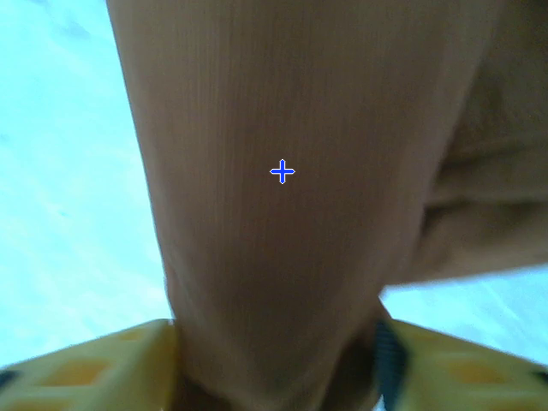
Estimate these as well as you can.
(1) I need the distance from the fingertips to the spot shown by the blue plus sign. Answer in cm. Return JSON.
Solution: {"answer_cm": 5.0}
